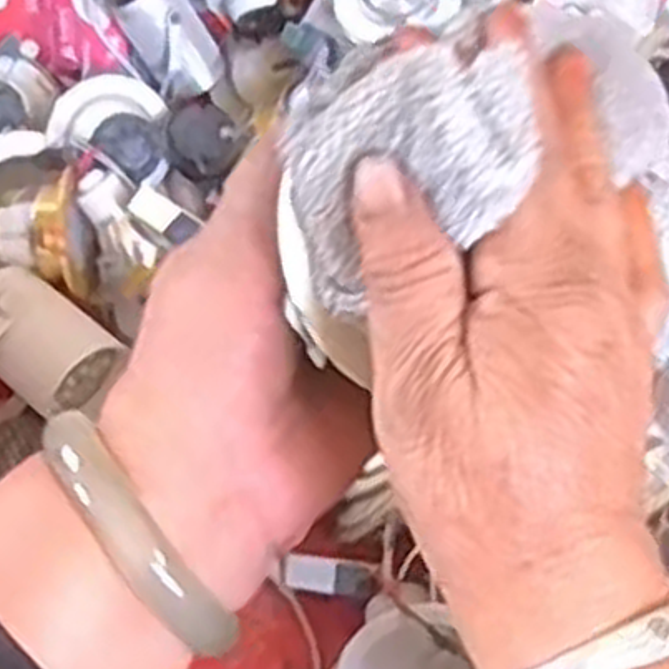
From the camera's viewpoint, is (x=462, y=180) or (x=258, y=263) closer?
(x=462, y=180)

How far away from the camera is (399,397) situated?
0.869 ft

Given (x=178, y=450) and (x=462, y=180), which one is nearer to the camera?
(x=462, y=180)

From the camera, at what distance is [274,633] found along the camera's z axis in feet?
2.64

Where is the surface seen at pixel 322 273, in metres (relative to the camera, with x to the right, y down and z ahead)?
(-0.003, -0.015, 0.294)

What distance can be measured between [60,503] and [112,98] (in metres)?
0.64

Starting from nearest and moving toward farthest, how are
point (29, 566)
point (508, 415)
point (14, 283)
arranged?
point (508, 415) → point (29, 566) → point (14, 283)

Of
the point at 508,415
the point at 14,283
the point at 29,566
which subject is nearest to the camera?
the point at 508,415

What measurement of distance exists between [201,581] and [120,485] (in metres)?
0.03

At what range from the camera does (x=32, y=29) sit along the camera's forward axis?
3.135ft

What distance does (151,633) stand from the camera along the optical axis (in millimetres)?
311

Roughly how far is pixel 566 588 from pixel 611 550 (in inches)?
0.53

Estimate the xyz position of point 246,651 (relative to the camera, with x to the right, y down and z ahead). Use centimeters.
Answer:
(-5.8, 20.9, 80.1)

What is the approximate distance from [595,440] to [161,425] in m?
0.11

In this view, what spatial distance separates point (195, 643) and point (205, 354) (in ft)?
0.25

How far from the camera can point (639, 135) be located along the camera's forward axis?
331 mm

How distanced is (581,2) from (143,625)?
606 mm

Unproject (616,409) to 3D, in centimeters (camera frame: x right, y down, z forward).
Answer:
(6.3, 1.7, 26.5)

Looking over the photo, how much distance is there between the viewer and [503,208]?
25.7cm

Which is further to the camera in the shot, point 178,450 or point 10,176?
point 10,176

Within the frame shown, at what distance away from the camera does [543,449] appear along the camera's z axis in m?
0.25

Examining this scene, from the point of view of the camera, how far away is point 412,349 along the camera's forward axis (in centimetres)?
26.5

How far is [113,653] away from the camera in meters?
0.31
